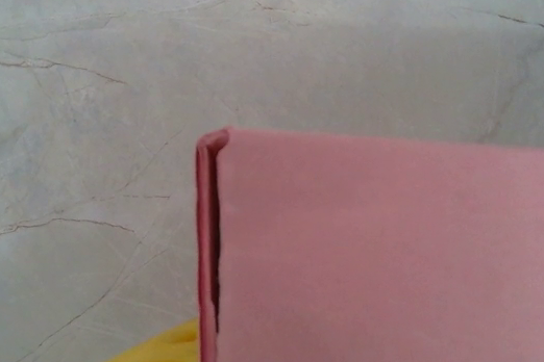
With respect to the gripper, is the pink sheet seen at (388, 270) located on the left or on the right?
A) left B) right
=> B) right
